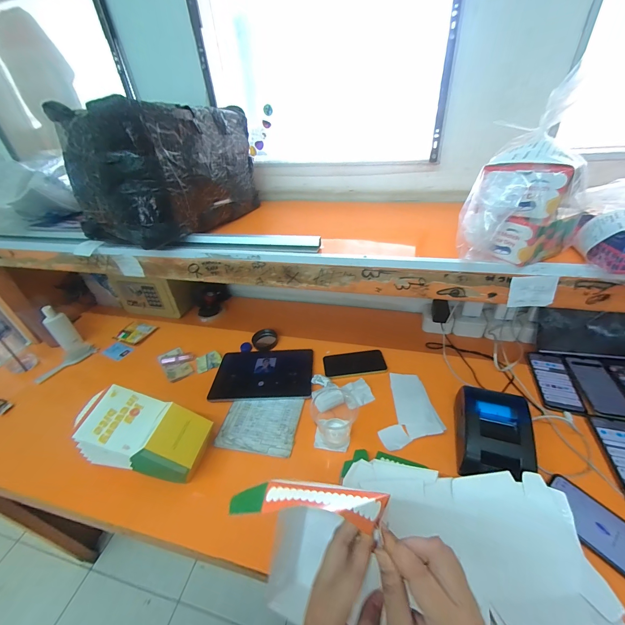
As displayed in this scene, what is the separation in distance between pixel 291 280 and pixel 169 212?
262mm

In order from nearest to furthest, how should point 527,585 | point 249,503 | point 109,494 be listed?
point 249,503 < point 527,585 < point 109,494

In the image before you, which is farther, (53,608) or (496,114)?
(53,608)

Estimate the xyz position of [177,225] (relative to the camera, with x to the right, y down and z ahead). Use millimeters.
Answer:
(-263, -171, 558)

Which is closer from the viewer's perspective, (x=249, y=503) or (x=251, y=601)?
(x=249, y=503)

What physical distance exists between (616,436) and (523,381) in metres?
0.172

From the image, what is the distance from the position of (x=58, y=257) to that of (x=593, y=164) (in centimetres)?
124.6

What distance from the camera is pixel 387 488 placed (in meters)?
0.483

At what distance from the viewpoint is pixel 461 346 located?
2.611ft

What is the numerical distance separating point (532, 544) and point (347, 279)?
1.534 feet

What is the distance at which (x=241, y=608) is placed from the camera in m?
1.029

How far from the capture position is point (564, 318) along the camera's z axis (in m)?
2.087

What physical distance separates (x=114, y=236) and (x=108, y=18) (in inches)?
21.11

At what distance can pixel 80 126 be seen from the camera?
1.506 ft

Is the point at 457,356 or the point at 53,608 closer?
the point at 457,356

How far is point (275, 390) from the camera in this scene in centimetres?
70.5

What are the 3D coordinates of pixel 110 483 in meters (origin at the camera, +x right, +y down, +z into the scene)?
(-0.797, 0.670, 1.152)

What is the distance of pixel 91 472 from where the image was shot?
3.726 feet

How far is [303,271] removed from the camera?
52.3 cm

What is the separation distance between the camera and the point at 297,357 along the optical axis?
779 millimetres

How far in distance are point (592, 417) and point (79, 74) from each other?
61.68 inches

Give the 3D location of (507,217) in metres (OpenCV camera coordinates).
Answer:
(0.264, -0.131, 0.390)

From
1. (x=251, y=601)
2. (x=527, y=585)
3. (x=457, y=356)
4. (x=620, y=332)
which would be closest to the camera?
(x=527, y=585)
